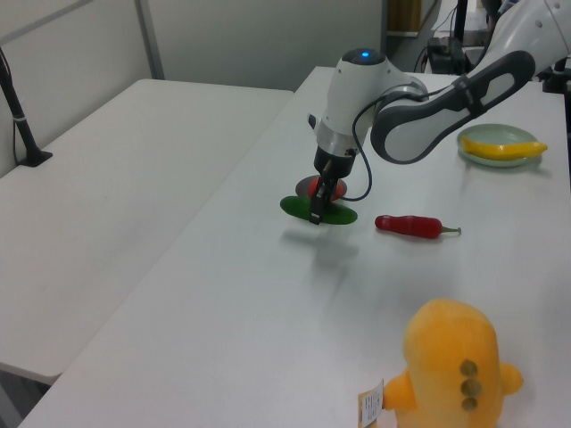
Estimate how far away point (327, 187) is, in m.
1.031
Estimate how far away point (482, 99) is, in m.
0.815
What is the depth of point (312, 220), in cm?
109.8
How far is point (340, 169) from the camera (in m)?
1.008
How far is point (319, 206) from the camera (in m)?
1.037
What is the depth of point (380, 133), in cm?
86.1
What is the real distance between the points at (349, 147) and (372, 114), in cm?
7.0
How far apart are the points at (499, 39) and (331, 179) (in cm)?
37.0
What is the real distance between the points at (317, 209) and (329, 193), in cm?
4.1
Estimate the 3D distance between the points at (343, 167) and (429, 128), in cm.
20.8
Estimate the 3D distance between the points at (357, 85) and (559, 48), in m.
0.301
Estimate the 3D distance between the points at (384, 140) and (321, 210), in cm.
23.6
